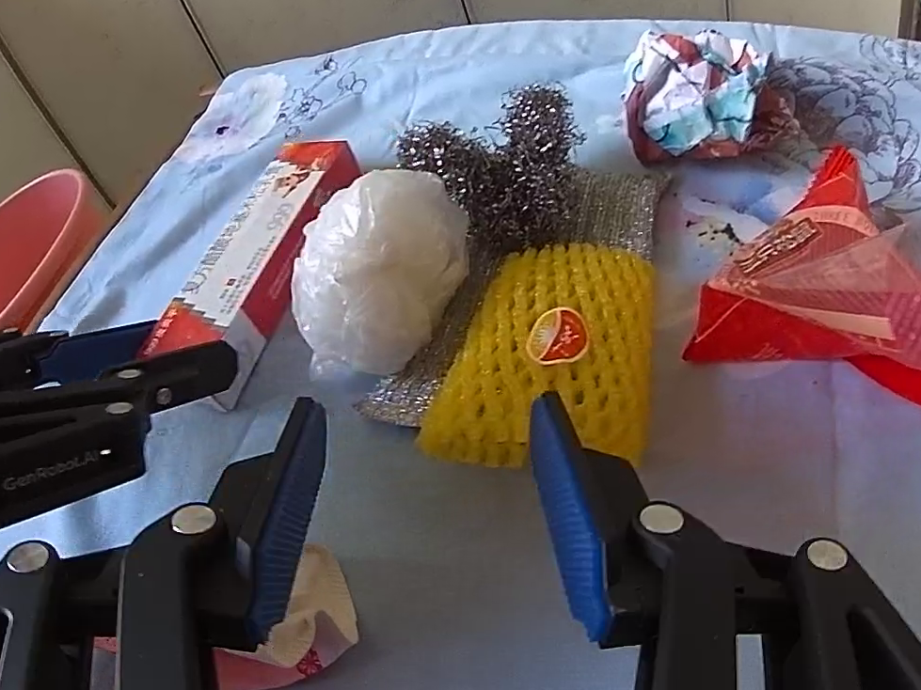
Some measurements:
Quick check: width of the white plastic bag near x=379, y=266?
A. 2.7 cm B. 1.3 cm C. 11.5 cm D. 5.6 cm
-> D. 5.6 cm
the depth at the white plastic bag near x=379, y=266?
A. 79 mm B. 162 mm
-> B. 162 mm
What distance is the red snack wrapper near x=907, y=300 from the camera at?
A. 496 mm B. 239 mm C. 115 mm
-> C. 115 mm
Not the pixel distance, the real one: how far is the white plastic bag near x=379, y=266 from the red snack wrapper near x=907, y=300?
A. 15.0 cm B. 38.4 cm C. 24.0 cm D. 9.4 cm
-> A. 15.0 cm
